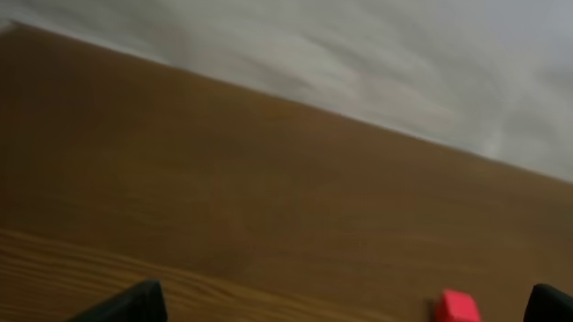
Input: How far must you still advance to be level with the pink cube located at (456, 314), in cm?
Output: 15.0 centimeters
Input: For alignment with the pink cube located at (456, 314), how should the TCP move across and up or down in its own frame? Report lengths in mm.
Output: Right by 89 millimeters, down by 167 millimeters
